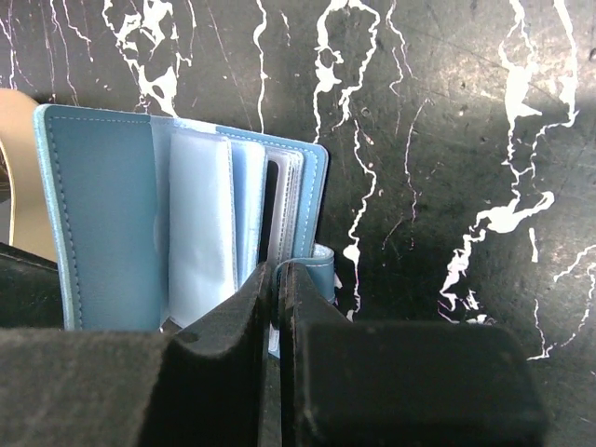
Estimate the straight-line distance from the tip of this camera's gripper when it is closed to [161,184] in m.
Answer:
0.06

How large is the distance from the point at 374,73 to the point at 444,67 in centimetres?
2.4

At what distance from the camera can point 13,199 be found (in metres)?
0.20

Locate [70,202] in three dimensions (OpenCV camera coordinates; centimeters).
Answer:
(-6.9, -0.7, 11.0)

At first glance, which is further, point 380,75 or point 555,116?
point 380,75

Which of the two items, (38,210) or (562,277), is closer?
(562,277)

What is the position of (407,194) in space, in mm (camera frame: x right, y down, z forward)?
(40, -12, 134)

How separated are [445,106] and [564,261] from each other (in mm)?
62

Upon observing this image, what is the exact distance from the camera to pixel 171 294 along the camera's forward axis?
0.18 metres

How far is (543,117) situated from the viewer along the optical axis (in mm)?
109

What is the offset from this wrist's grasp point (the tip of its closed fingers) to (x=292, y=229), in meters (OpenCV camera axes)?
(0.006, -0.016, 0.002)

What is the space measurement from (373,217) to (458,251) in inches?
1.30

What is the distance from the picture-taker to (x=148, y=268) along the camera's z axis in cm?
15.3

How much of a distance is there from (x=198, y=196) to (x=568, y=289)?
0.447ft

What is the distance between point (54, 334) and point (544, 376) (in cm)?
4.3

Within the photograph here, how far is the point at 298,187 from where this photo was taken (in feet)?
0.48

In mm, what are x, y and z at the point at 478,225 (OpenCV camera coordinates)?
(61, 0, 124)

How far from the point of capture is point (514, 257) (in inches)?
4.76

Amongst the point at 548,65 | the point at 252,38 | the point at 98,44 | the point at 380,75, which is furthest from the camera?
the point at 98,44

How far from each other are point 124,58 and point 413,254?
0.18m

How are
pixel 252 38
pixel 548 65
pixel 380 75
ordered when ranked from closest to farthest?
pixel 548 65 → pixel 380 75 → pixel 252 38

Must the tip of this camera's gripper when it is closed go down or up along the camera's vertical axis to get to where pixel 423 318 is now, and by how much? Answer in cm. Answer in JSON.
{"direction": "down", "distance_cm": 1.9}

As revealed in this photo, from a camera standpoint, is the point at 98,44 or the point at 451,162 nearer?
the point at 451,162

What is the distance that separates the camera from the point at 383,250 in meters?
0.14

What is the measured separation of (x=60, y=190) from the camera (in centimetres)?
10.7

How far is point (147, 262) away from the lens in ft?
0.50

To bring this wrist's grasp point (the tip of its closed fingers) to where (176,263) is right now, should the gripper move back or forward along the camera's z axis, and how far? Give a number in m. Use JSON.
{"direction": "forward", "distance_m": 0.019}
